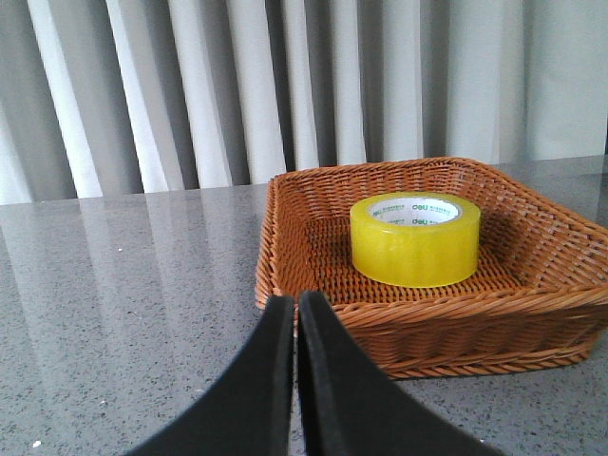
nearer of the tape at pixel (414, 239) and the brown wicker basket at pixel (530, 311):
the brown wicker basket
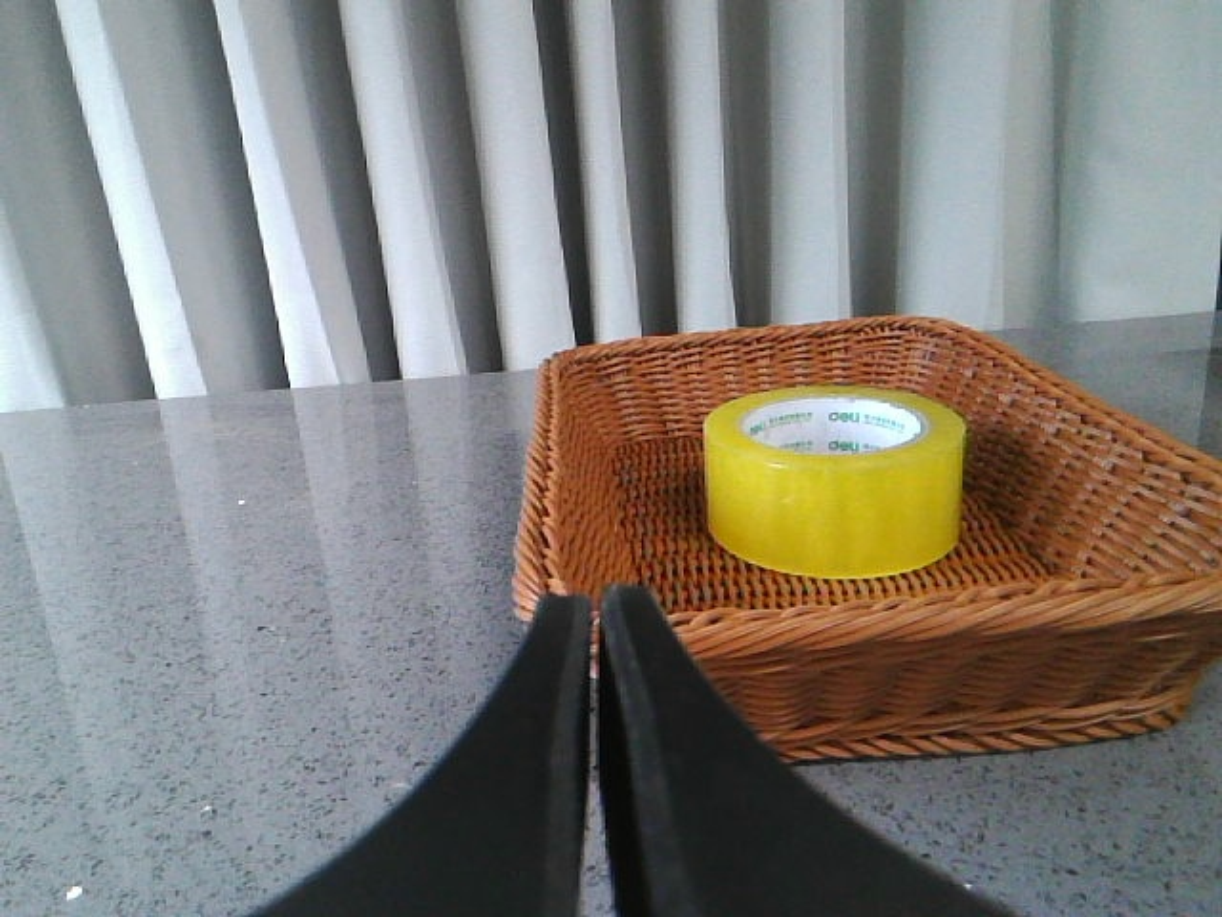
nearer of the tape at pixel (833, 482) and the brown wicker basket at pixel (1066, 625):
the brown wicker basket
